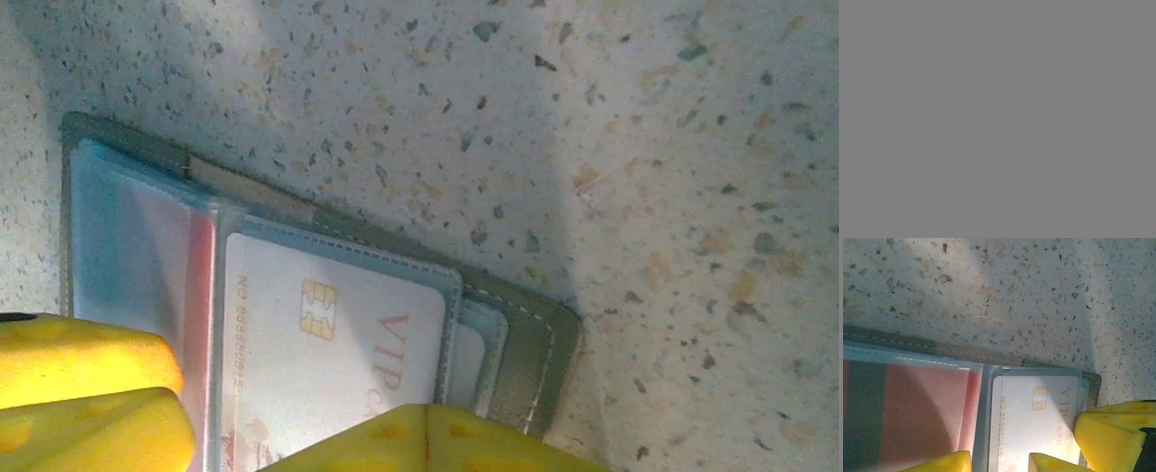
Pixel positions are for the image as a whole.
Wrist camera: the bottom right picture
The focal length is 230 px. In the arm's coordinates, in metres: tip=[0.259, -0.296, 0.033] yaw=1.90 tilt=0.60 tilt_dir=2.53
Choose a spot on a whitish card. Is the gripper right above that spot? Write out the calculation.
Whitish card: at (1038, 422)
Spot straight below the gripper: (986, 453)
Error right in the picture ≈ 0.029 m
Error up in the picture ≈ 0.009 m
Picture right, in the arm's axes = (cos(yaw), sin(yaw)) = (cos(1.90), sin(1.90)) = (-0.323, 0.946)
Picture up, in the arm's axes = (-sin(yaw), cos(yaw)) = (-0.946, -0.323)
Move = error right · picture right + error up · picture up = 0.029 · (-0.323, 0.946) + 0.009 · (-0.946, -0.323) = (-0.018, 0.025) m
Goal = tip + move = (0.259, -0.296) + (-0.018, 0.025) = (0.241, -0.271) m
Distance to move = √((-0.018)² + 0.025²) = 0.031 m
Lined up (within 0.02 m)? 0.031 ≥ 0.02, so no
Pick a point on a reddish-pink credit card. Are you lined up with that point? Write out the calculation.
Reddish-pink credit card: at (896, 416)
Spot straight below the gripper: (986, 453)
Error right in the picture ≈ -0.036 m
Error up in the picture ≈ 0.022 m
Picture right, in the arm's axes = (cos(yaw), sin(yaw)) = (cos(1.90), sin(1.90)) = (-0.323, 0.946)
Picture up, in the arm's axes = (-sin(yaw), cos(yaw)) = (-0.946, -0.323)
Move = error right · picture right + error up · picture up = -0.036 · (-0.323, 0.946) + 0.022 · (-0.946, -0.323) = (-0.009, -0.041) m
Goal = tip + move = (0.259, -0.296) + (-0.009, -0.041) = (0.250, -0.337) m
Distance to move = √((-0.009)² + (-0.041)²) = 0.042 m
Lined up (within 0.02 m)? 0.042 ≥ 0.02, so no
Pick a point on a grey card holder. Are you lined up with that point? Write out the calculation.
Grey card holder: at (877, 338)
Spot straight below the gripper: (986, 453)
Error right in the picture ≈ -0.040 m
Error up in the picture ≈ 0.050 m
Picture right, in the arm's axes = (cos(yaw), sin(yaw)) = (cos(1.90), sin(1.90)) = (-0.323, 0.946)
Picture up, in the arm's axes = (-sin(yaw), cos(yaw)) = (-0.946, -0.323)
Move = error right · picture right + error up · picture up = -0.040 · (-0.323, 0.946) + 0.050 · (-0.946, -0.323) = (-0.034, -0.054) m
Goal = tip + move = (0.259, -0.296) + (-0.034, -0.054) = (0.225, -0.350) m
Distance to move = √((-0.034)² + (-0.054)²) = 0.064 m
Lined up (within 0.02 m)? 0.064 ≥ 0.02, so no
